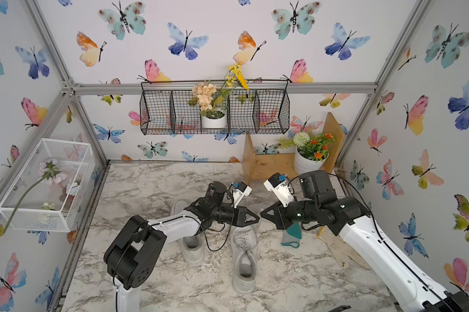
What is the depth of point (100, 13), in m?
0.783
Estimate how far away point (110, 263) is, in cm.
51.8
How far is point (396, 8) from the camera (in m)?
0.773
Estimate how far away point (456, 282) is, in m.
0.663
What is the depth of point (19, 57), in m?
0.740
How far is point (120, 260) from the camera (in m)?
0.511
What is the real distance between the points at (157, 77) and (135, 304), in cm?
78.9
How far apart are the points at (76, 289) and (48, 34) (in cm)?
85.8
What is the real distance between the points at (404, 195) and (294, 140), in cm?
42.6
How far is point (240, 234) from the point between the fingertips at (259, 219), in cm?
10.6
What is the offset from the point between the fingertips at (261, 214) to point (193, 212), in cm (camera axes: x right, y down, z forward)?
-20.7, -1.0, -4.8
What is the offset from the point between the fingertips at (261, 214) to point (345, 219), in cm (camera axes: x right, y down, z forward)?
12.3, -1.8, -24.6
